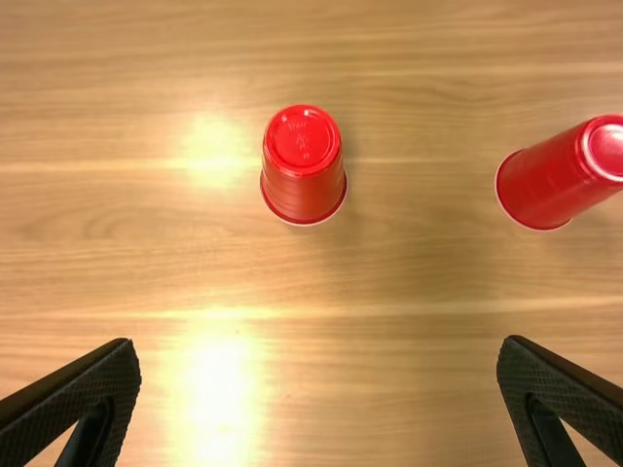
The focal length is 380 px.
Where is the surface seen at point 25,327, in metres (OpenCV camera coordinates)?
(-0.294, 0.097, 0.382)

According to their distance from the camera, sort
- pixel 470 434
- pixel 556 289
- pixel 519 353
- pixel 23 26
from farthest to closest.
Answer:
pixel 23 26 > pixel 556 289 > pixel 470 434 > pixel 519 353

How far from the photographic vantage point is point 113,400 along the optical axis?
2.85 inches

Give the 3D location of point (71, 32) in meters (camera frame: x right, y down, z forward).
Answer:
(-0.286, -0.235, 0.443)

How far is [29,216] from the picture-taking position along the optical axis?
0.403 meters

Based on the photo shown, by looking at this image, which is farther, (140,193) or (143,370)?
(140,193)

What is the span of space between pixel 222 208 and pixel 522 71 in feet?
1.269

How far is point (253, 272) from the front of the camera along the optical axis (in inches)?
15.69

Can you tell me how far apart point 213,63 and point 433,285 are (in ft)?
1.157

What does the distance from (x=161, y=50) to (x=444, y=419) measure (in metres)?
0.510

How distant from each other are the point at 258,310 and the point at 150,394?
13.3 centimetres

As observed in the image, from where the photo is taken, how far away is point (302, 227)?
409 millimetres

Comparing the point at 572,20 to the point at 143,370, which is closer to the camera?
the point at 143,370

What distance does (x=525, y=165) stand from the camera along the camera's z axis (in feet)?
1.251

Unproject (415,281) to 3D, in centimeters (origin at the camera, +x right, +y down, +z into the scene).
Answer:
(10.5, 5.3, 40.1)

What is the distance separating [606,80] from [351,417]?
1.598ft

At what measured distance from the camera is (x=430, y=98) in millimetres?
440

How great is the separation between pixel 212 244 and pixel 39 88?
27.4 cm

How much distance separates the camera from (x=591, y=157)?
31.7 cm

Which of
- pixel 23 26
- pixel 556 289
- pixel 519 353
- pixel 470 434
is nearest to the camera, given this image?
pixel 519 353

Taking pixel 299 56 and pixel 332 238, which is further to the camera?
pixel 299 56

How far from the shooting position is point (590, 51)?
1.500ft

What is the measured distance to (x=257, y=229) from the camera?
40.7cm
